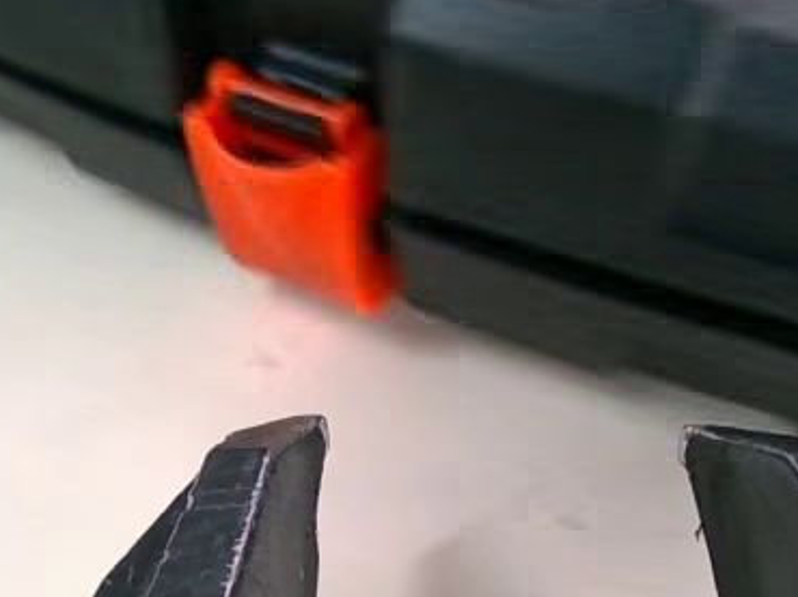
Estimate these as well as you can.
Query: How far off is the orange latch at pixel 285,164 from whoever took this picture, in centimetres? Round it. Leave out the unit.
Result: 12
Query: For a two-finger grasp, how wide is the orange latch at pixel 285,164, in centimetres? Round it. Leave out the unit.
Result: 3
